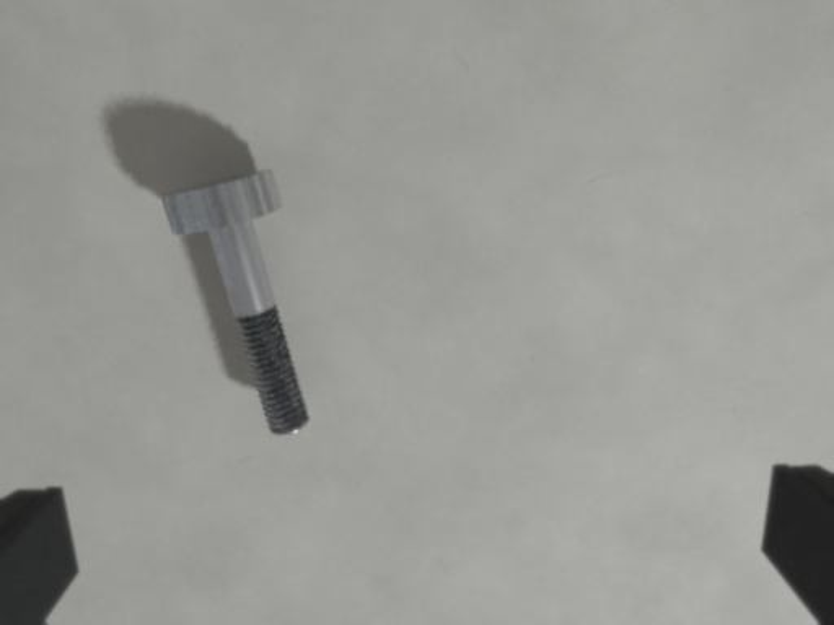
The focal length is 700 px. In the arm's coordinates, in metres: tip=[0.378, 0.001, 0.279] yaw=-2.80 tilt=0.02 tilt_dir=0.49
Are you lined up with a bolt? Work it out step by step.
Bolt: at (246, 282)
Where the gripper would land: (422, 226)
Offset right in the image ≈ -0.076 m
Offset up in the image ≈ -0.017 m
Image right, in the arm's axes = (cos(yaw), sin(yaw)) = (cos(-2.80), sin(-2.80)) = (-0.942, -0.335)
Image up, in the arm's axes = (-sin(yaw), cos(yaw)) = (0.335, -0.942)
Move = offset right × image right + offset up × image up = -0.076 × (-0.942, -0.335) + (-0.017) × (0.335, -0.942) = (0.066, 0.041) m
Target = tip + move = (0.378, 0.001) + (0.066, 0.041) = (0.444, 0.042) m
Distance to move = √(0.066² + 0.041²) = 0.078 m
Lined up (within 0.02 m)? 0.078 ≥ 0.02, so no
